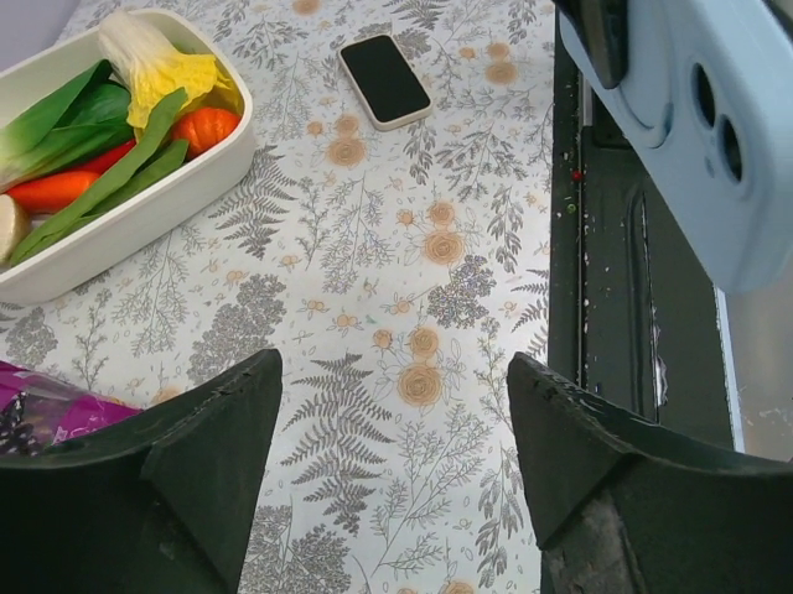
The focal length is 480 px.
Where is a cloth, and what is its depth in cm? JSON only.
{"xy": [395, 478], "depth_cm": 41.0}
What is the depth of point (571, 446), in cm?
9.5
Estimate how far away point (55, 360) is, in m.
0.482
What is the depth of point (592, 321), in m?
0.454
